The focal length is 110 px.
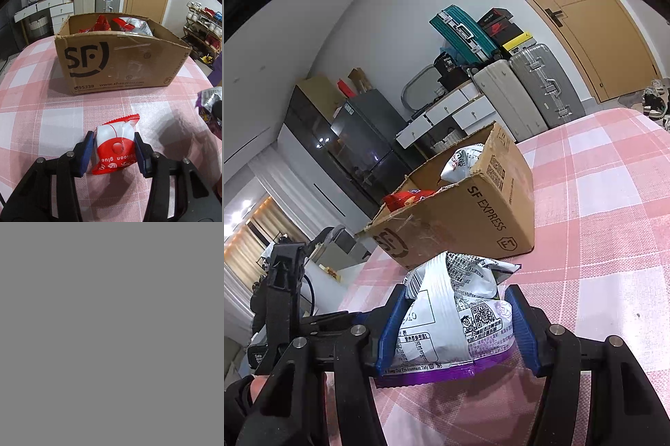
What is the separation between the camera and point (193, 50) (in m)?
0.995

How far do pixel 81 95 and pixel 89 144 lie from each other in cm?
11.3

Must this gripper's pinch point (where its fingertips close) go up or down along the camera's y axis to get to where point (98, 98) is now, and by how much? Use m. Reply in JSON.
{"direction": "up", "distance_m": 0.053}

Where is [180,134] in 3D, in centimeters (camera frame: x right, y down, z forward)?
(12.7, 4.5, 16.2)

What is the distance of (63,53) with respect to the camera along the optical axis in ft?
0.364

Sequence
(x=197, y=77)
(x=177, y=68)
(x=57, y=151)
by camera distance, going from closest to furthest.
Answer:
(x=57, y=151) → (x=177, y=68) → (x=197, y=77)

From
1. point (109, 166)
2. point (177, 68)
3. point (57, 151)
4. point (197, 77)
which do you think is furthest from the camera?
point (197, 77)

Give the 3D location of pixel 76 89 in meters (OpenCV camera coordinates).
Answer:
(-0.059, -0.037, 0.174)

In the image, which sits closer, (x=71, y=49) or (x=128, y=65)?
(x=71, y=49)

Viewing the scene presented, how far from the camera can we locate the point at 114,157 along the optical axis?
0.335ft

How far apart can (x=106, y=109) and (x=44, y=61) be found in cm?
24.5

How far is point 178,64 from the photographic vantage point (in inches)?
5.97

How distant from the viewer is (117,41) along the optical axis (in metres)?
0.109

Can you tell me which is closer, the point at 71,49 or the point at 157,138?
the point at 71,49

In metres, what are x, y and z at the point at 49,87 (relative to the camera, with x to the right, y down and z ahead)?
(-0.133, -0.049, 0.197)

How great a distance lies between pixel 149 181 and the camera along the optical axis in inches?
4.92

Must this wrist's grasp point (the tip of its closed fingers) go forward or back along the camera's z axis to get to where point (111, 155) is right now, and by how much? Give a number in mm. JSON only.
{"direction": "back", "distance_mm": 28}

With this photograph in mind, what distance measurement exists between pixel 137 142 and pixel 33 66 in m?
0.331

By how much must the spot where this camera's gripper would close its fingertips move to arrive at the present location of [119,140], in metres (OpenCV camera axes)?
(0.005, 0.001, -0.024)

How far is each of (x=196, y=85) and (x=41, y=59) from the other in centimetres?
47.7

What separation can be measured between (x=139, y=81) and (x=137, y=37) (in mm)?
90

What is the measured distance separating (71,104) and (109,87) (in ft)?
0.244

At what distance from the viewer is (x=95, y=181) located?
0.124 meters

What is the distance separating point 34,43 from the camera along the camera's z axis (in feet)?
1.054

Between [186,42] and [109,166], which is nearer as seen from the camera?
[109,166]

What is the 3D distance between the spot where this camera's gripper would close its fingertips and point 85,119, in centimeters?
6.1

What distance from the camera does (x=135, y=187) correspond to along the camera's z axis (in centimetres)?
12.1
